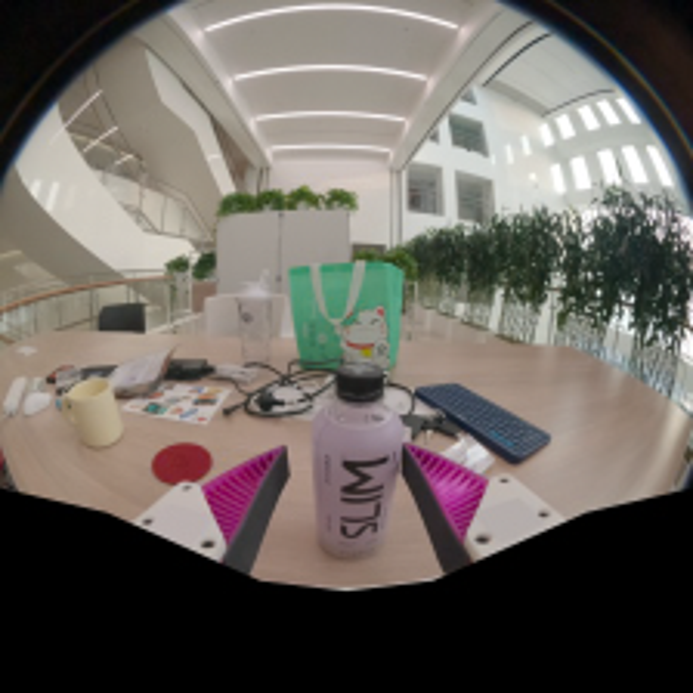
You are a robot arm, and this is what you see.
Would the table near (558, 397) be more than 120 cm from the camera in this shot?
no
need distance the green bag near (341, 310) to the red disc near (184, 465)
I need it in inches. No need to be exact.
18 in
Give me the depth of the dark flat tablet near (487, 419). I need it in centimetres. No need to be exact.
42 cm
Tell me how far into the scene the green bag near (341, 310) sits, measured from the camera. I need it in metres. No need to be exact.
0.63 m
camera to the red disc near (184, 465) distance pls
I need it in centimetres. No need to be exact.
28 cm
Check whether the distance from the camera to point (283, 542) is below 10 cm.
no
